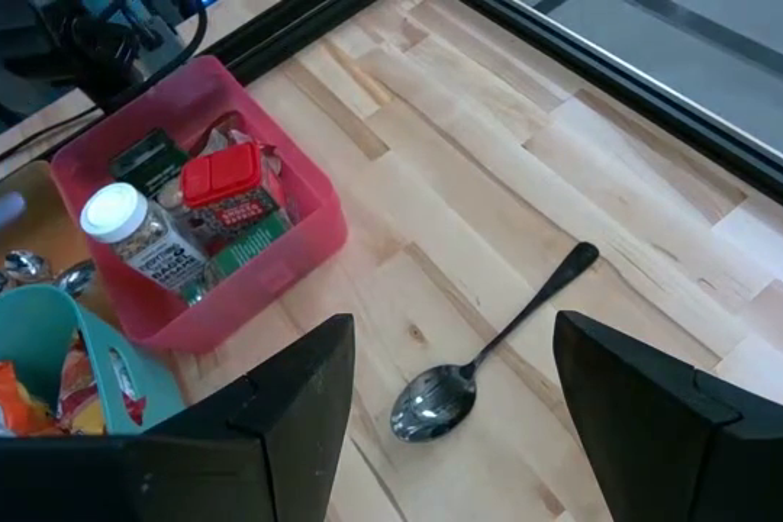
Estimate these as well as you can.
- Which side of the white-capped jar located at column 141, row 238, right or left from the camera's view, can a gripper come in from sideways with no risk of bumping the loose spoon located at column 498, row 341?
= left
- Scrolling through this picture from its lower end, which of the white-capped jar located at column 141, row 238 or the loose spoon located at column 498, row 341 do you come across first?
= the loose spoon
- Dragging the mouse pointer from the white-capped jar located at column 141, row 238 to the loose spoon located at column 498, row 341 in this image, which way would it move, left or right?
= right
